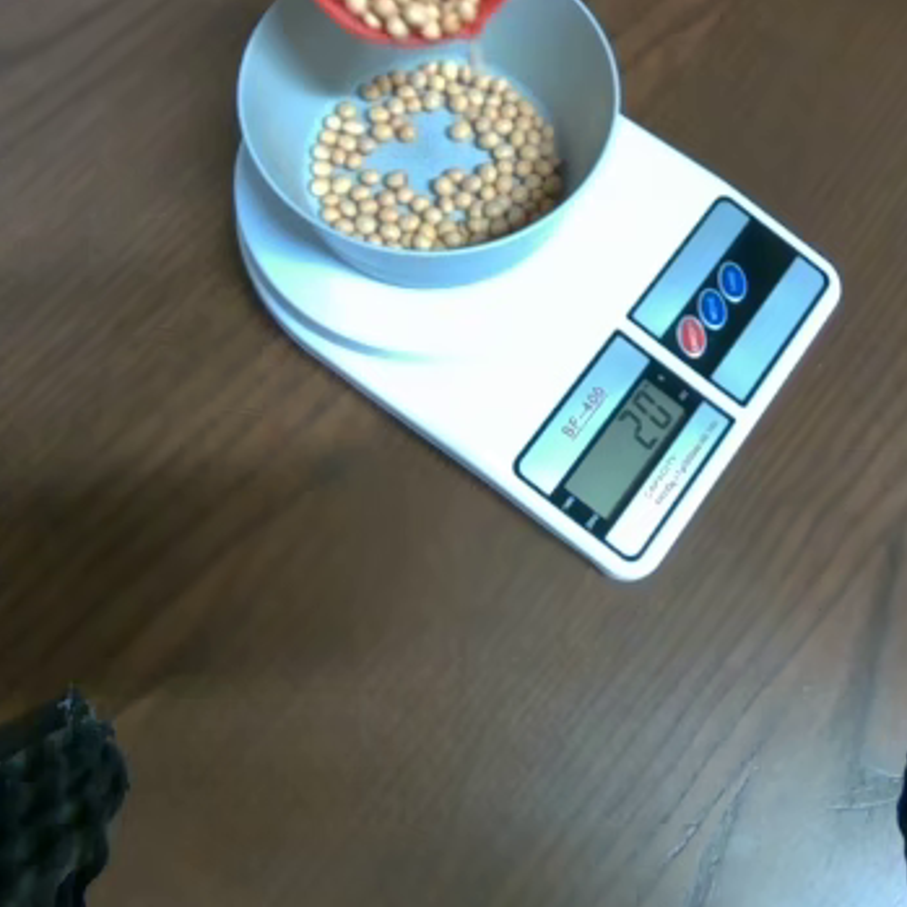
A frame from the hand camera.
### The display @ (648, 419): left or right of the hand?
Right, as far as I can tell.

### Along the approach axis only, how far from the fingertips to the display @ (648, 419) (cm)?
21.3 centimetres more.

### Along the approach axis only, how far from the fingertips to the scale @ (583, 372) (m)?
Around 0.220 metres to go.

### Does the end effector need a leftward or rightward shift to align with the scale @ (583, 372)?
Hmm, right.

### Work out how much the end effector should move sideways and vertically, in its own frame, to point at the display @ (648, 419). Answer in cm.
To center the display @ (648, 419) on the tool axis, the gripper moves 4.8 centimetres to the right and 5.0 centimetres down.

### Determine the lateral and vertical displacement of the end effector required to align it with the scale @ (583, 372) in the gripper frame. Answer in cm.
In the gripper's frame, pointing the fingers straight at the scale @ (583, 372) calls for a shift of 2.4 centimetres to the right and 3.4 centimetres down.

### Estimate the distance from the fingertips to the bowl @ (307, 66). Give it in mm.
The fingertips are 270 millimetres from the bowl @ (307, 66).

